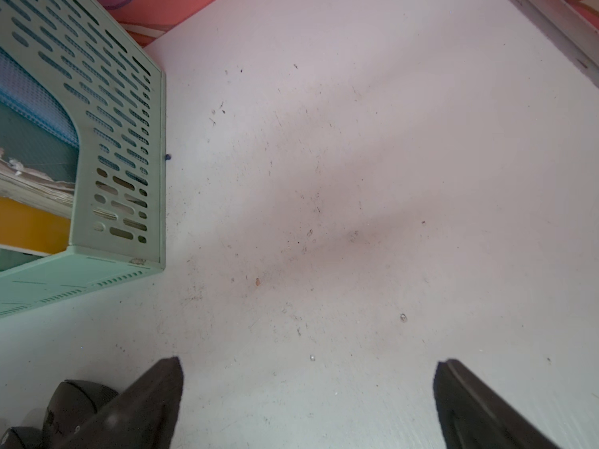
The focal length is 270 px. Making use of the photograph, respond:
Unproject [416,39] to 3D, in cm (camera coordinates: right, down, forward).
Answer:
(11.9, -17.5, 26.4)

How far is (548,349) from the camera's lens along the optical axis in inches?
6.60

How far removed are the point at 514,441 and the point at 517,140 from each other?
0.23 m

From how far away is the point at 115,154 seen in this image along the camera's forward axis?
271mm

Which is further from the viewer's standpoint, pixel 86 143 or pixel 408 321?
pixel 86 143

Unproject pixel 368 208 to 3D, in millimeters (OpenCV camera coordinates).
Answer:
(61, -13, 233)

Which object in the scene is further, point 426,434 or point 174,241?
point 174,241

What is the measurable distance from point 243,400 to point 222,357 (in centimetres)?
3.8

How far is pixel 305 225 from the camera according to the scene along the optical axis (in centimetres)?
24.9

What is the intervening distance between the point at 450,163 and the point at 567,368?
15.3 centimetres

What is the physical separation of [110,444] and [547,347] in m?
0.23

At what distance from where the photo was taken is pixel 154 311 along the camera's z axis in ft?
0.91

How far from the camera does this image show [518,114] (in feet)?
0.70

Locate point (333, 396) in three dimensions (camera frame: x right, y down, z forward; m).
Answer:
(0.027, 0.122, 0.203)

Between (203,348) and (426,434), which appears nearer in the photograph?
(426,434)

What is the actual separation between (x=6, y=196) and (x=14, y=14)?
13.3cm

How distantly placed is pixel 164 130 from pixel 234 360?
269 millimetres

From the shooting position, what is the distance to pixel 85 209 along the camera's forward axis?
0.742 ft

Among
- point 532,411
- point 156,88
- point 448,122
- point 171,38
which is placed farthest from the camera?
point 171,38

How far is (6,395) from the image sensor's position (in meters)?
0.31

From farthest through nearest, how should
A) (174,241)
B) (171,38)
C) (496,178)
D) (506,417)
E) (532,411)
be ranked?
(171,38) → (174,241) → (496,178) → (532,411) → (506,417)

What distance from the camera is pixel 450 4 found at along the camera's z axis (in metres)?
0.26

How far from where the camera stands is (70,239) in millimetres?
210
